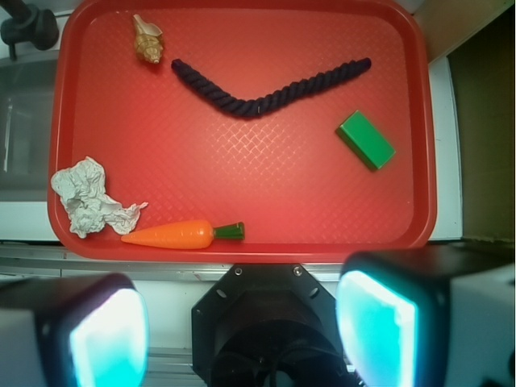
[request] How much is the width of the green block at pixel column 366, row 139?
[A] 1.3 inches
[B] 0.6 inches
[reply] [A] 1.3 inches
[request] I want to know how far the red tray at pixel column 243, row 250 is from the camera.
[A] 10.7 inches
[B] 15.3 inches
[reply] [A] 10.7 inches
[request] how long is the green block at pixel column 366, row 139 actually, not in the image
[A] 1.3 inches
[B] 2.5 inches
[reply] [B] 2.5 inches
